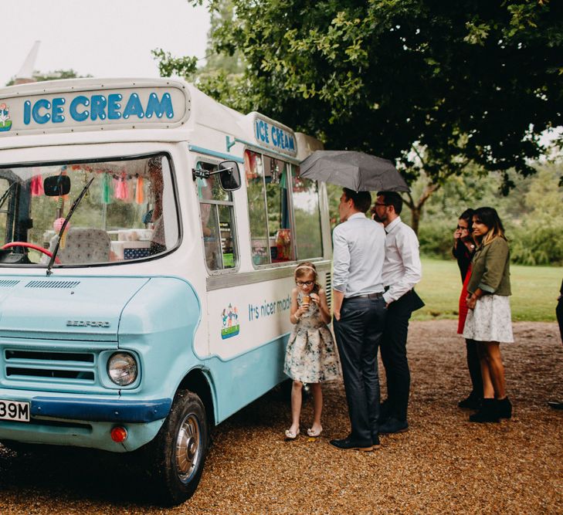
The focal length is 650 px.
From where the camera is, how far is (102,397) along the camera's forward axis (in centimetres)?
388

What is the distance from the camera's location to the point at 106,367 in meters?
3.91

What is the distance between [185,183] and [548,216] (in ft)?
123

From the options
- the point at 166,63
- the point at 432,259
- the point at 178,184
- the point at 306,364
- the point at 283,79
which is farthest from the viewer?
the point at 432,259

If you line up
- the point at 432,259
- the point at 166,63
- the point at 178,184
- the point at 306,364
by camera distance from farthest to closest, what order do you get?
1. the point at 432,259
2. the point at 166,63
3. the point at 306,364
4. the point at 178,184

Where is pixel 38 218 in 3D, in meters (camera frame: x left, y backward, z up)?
(1.79, -4.78, 0.28)

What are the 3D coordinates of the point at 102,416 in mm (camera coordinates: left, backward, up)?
(1056, -3824, -938)

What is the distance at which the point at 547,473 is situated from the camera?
16.8 feet

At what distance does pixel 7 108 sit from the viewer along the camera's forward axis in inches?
191

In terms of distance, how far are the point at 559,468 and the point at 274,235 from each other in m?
3.20

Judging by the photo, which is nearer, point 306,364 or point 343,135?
point 306,364

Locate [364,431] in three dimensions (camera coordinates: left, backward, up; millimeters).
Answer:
(-713, -5547, -1486)

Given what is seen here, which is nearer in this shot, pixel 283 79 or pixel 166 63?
pixel 283 79

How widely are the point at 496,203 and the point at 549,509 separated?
132 feet

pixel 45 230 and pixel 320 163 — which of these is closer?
pixel 45 230

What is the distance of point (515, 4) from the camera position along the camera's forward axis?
6094 millimetres

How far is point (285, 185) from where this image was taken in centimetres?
680

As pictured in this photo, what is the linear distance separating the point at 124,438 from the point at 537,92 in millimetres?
6440

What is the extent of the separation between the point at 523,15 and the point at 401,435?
4063 millimetres

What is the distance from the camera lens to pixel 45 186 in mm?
4711

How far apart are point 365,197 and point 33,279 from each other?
9.26ft

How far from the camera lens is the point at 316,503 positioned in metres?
4.52

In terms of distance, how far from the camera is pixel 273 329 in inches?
236
